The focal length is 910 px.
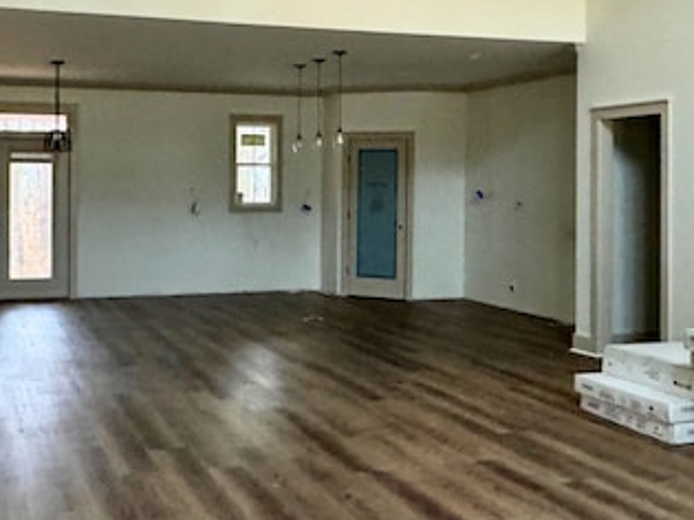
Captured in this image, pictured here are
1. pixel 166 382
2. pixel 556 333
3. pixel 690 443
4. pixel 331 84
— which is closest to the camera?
pixel 690 443

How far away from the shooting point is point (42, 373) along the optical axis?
266 inches

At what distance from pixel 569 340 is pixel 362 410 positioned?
3264 millimetres

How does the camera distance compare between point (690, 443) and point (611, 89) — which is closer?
point (690, 443)

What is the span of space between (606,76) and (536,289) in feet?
10.3

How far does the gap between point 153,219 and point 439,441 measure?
22.8ft

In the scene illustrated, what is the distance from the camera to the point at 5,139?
10.5m

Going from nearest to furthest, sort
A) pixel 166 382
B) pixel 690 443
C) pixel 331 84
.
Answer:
pixel 690 443
pixel 166 382
pixel 331 84

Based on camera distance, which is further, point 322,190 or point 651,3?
point 322,190

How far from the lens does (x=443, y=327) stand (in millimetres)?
9061

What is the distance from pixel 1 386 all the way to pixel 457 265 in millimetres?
6280

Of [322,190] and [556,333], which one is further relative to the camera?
[322,190]

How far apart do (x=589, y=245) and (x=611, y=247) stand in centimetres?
23

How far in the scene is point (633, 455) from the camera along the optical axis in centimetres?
484

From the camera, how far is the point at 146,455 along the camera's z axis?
4.75m

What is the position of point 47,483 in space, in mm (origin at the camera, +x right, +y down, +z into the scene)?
(-1387, 1027, 4285)

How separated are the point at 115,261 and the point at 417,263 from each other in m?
3.66

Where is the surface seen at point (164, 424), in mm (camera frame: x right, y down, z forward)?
(-1060, 942, 5353)

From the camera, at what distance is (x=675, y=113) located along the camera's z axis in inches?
256

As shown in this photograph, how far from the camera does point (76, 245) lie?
35.6 feet

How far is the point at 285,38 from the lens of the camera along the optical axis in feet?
23.7

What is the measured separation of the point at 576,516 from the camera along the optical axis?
3956mm

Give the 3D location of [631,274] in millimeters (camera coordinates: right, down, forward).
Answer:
(2411, 110, 7860)
